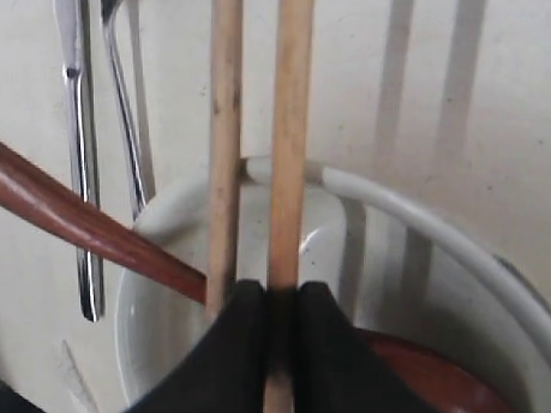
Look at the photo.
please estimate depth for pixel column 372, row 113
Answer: 16.4 centimetres
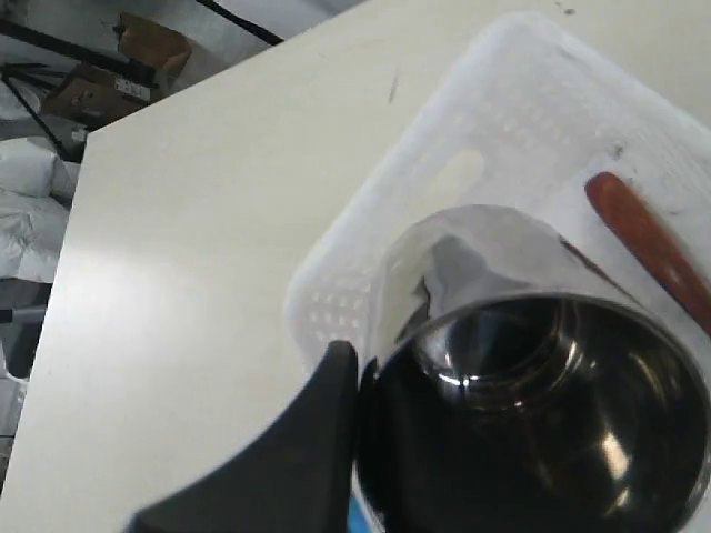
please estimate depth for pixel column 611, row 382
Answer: 13.9 centimetres
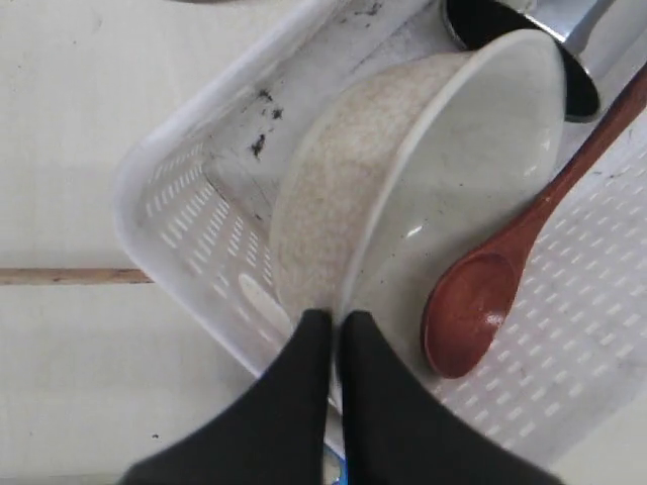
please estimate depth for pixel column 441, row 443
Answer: 6.5 centimetres
